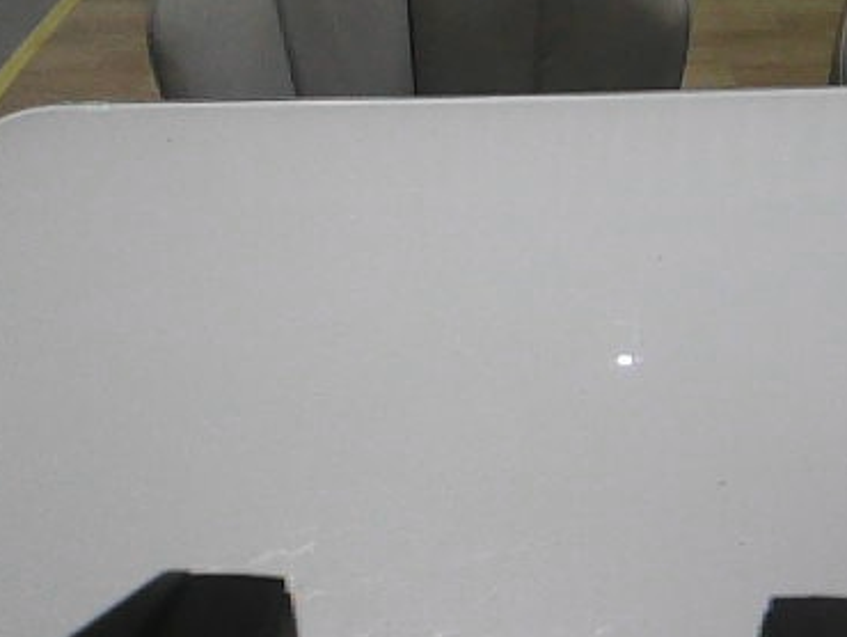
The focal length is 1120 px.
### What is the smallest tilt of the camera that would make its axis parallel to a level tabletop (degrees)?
Around 34 degrees.

